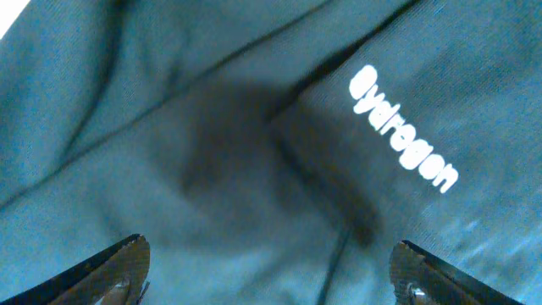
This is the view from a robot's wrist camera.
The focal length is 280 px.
the white logo at 386,119 left/right from fingers (millimeters; use signs: + is right) ... +50
the white logo at 386,119 forward separation from the gripper tips along the approach axis (millimeters) ... 41
the white logo at 386,119 vertical displacement from gripper boresight, wrist camera (millimeters; use signs: + is up) ... +33
